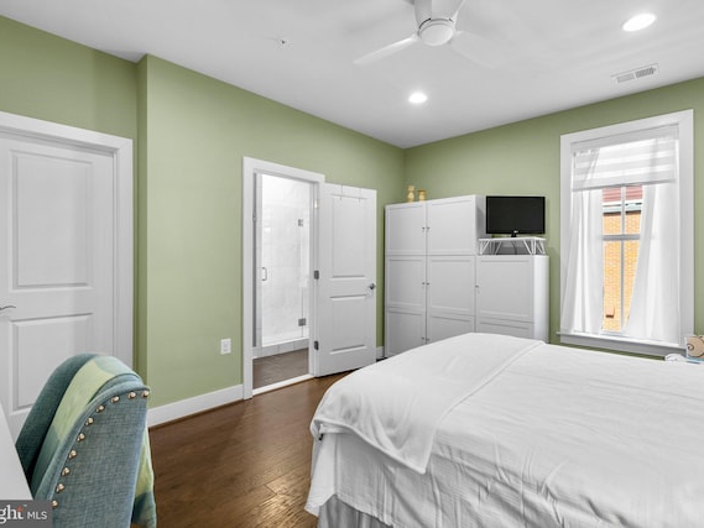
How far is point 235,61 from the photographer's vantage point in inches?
117

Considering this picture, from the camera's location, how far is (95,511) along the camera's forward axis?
0.82 meters

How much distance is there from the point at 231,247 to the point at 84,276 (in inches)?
42.0

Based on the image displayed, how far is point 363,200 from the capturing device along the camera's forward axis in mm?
4443

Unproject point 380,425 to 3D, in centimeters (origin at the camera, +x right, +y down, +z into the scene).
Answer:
(11, 61, 145)

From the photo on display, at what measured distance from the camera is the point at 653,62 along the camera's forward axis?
2.85 m

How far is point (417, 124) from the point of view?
4.30 meters

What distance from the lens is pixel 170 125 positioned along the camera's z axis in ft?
9.90

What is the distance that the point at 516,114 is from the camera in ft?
12.9

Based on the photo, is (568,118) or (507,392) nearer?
(507,392)

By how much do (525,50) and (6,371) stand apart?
4.10m

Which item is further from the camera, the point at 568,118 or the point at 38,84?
the point at 568,118

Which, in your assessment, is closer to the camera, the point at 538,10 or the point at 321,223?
the point at 538,10

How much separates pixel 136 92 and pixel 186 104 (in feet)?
1.17

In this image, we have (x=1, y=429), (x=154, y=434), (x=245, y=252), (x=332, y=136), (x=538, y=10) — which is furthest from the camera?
(x=332, y=136)

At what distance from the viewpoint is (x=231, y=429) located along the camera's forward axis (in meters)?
2.85

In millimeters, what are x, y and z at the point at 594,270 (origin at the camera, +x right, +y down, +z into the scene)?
(2311, 59, 3616)

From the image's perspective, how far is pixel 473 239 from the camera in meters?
4.04

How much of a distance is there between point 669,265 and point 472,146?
230cm

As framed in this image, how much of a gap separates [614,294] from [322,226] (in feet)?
9.48

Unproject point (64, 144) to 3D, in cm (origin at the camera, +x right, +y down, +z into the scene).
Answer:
(-199, -83, 274)

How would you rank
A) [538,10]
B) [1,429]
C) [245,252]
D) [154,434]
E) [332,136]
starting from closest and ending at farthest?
[1,429] < [538,10] < [154,434] < [245,252] < [332,136]

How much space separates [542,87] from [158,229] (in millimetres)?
3374
